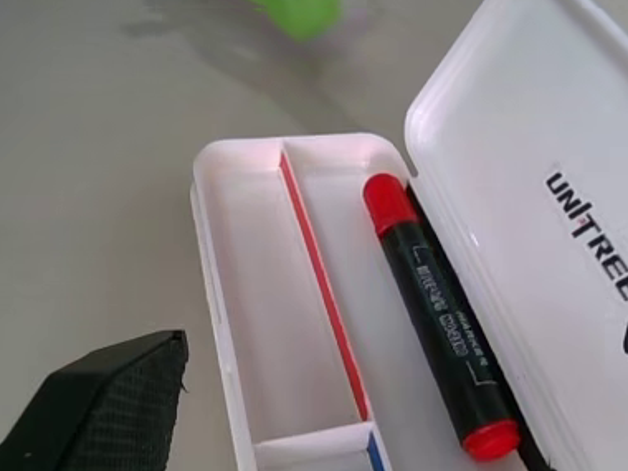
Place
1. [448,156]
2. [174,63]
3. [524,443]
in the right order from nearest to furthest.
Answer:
1. [524,443]
2. [448,156]
3. [174,63]

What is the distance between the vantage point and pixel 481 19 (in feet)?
0.857

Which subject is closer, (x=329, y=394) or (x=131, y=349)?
(x=131, y=349)

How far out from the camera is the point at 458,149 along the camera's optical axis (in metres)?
0.266

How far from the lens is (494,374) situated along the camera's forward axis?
0.205 metres

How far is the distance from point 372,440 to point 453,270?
0.076 meters

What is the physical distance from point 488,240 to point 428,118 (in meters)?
0.069

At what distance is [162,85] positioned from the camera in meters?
0.342

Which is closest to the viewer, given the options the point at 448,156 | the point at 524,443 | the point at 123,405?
the point at 123,405

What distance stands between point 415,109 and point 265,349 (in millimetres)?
127

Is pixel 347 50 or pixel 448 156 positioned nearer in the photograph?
pixel 448 156

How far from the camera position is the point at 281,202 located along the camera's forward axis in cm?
27.4

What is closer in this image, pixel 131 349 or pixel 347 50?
pixel 131 349

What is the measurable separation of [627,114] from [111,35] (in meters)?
0.277

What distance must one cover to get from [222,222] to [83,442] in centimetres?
19.9

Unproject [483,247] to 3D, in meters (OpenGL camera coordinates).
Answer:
(0.064, -0.004, -0.242)

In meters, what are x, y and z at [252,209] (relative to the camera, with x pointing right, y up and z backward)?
(-0.025, 0.010, -0.270)

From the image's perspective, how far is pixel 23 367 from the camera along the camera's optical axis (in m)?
0.216

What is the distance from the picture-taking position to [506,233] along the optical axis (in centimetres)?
23.4

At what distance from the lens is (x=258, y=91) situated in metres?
0.344

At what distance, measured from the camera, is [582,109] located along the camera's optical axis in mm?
215

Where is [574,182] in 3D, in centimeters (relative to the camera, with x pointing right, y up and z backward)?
(8.6, 1.8, -21.3)

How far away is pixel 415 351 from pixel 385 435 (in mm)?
36
